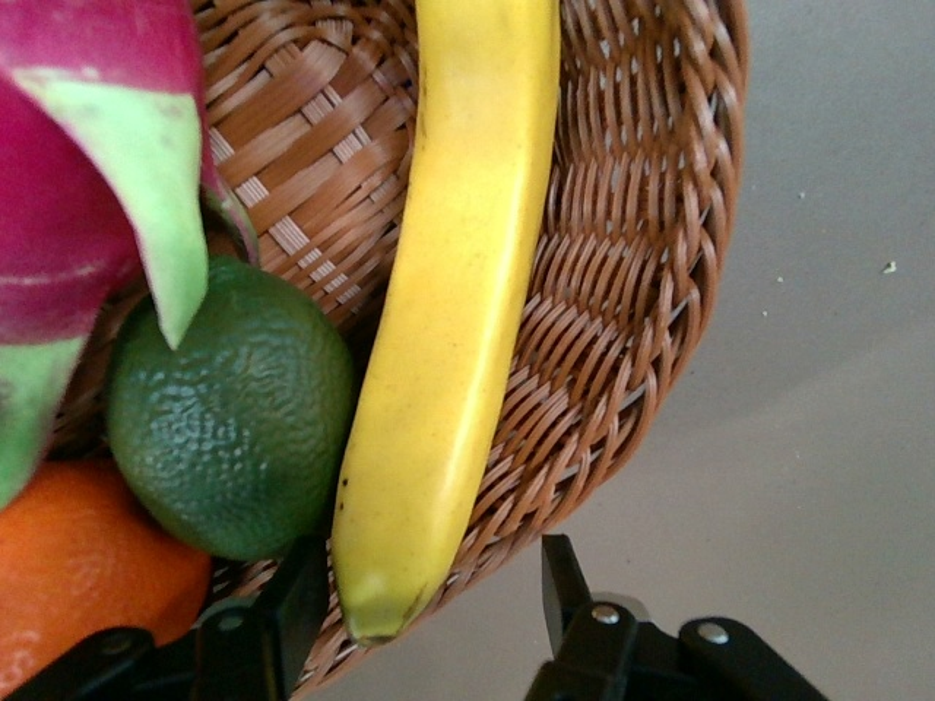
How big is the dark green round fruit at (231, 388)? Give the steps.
Actual size ≈ 6.9 cm
Edge pixels: (189, 543), (264, 271)
Size in the image = √((264 - 189)² + (543 - 271)²) = 282 px
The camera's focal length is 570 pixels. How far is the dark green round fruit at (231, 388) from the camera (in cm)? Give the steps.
Distance = focal length · actual size / size in the image = 570 · 6.9 / 282 = 13.9 cm
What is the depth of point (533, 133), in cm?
13.6
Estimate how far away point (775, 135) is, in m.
0.202
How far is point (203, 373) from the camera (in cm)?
12.5
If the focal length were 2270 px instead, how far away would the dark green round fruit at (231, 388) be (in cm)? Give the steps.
Distance = focal length · actual size / size in the image = 2270 · 6.9 / 282 = 55.5 cm
